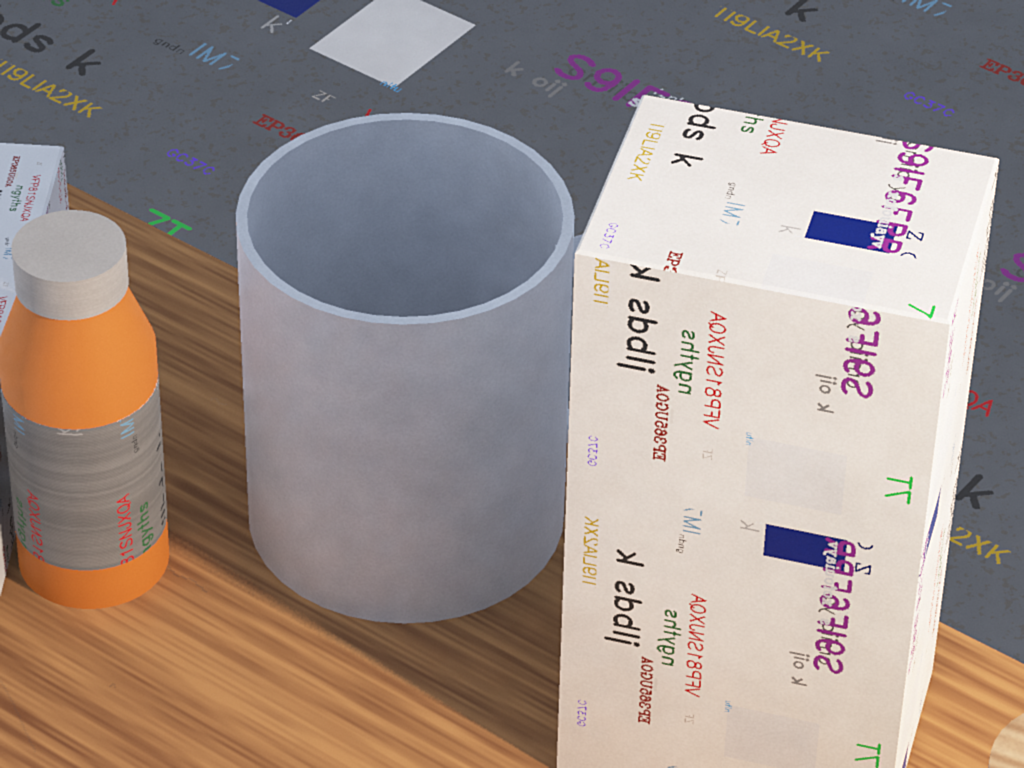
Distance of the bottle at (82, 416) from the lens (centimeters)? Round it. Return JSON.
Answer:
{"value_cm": 97}
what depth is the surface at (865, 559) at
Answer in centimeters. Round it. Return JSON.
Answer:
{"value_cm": 90}
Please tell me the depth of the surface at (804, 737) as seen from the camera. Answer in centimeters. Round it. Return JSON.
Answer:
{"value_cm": 94}
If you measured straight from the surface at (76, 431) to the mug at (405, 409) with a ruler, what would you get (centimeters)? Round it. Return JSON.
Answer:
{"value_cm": 9}
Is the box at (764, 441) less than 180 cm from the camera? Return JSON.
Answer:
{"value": true}
